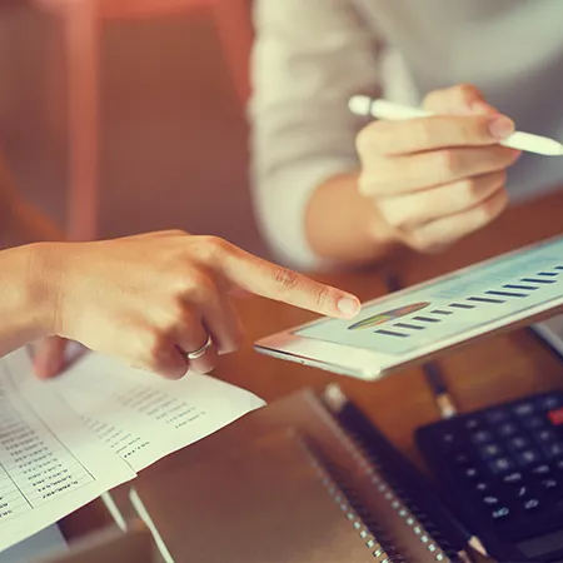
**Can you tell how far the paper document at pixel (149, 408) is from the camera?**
around 71.4 cm

